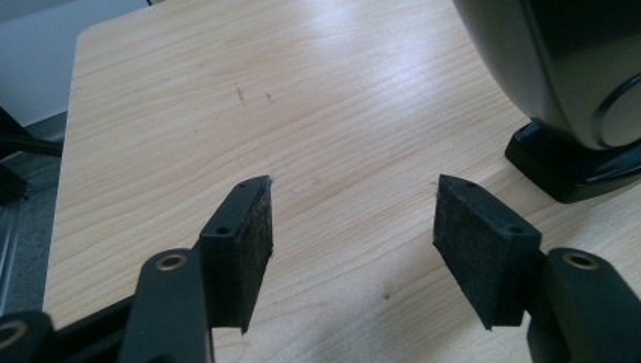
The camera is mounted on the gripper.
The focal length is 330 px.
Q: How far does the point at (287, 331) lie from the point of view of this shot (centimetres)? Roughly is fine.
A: 15 cm
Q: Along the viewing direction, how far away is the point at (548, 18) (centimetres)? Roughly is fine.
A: 8 cm
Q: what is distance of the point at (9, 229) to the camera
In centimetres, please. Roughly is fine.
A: 106 cm
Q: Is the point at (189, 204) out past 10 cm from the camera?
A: yep
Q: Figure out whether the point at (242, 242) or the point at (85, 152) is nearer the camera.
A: the point at (242, 242)
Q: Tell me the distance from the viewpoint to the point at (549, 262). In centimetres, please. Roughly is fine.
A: 7 cm
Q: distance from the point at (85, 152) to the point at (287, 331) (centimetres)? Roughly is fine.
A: 23 cm
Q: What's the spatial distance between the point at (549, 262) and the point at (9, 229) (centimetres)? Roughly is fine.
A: 146 cm
